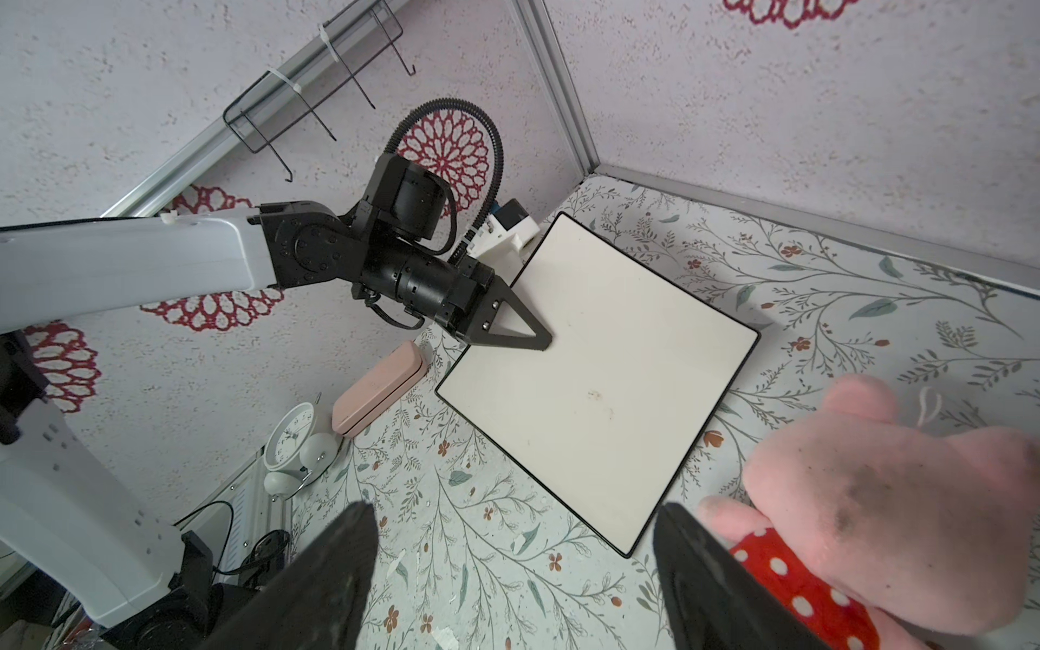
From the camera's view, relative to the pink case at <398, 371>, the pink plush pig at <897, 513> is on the right.
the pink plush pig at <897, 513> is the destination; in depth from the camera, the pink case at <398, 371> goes closer
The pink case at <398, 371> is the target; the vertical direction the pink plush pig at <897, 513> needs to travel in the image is up.
